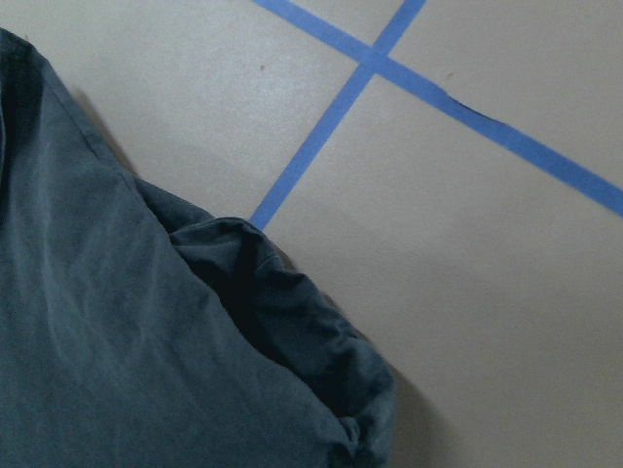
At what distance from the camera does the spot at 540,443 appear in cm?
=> About 18.5 cm.
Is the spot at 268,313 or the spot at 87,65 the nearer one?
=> The spot at 268,313.
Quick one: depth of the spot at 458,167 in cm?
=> About 21.1 cm.
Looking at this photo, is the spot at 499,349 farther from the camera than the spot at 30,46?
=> No.
